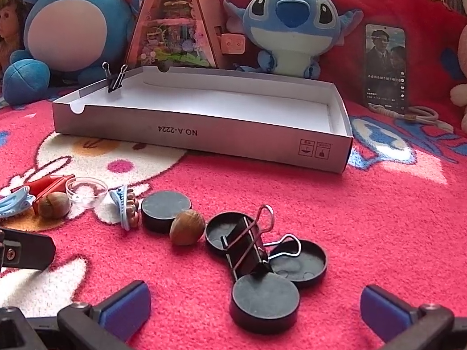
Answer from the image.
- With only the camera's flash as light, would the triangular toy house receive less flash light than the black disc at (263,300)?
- yes
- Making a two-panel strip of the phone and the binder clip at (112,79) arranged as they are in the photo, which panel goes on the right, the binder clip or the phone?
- the phone
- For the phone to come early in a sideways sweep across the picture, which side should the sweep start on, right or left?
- right
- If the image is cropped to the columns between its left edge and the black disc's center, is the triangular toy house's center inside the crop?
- yes
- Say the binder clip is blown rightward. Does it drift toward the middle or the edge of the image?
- the middle
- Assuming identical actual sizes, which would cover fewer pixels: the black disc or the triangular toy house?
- the triangular toy house
